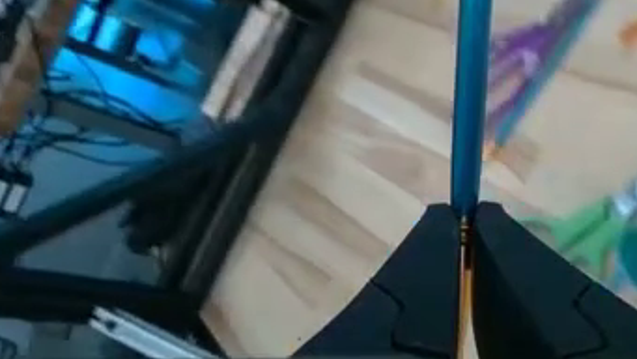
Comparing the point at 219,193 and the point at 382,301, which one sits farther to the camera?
the point at 219,193

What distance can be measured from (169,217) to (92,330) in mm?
155

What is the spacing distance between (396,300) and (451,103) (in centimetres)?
44.6

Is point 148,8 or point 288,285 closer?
point 288,285

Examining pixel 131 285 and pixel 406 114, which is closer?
pixel 406 114

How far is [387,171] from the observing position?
0.531 m

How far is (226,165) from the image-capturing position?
681mm

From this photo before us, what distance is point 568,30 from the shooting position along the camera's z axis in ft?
1.397

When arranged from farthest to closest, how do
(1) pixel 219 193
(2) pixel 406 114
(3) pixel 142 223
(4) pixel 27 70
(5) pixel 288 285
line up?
(4) pixel 27 70, (3) pixel 142 223, (1) pixel 219 193, (5) pixel 288 285, (2) pixel 406 114

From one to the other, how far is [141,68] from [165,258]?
226.8cm

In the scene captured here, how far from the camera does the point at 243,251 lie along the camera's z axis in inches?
25.85

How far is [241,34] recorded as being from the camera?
2.513 feet

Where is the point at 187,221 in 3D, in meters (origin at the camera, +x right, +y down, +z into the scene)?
(-0.142, 0.045, 0.713)

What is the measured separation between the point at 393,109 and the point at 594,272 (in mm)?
242

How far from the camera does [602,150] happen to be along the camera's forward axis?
387 millimetres

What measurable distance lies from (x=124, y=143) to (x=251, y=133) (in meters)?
1.263

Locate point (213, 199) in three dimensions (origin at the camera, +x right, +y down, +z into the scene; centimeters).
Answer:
(-11.0, 2.0, 68.9)

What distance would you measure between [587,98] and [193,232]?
1.490ft

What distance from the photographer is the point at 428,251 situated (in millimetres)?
83

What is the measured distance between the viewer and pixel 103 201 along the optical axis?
0.578 meters

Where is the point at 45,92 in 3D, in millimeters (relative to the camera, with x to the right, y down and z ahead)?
(-629, -208, 1520)

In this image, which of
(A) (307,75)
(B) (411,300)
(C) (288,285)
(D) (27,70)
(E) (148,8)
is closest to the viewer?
(B) (411,300)

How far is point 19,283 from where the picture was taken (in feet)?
1.865
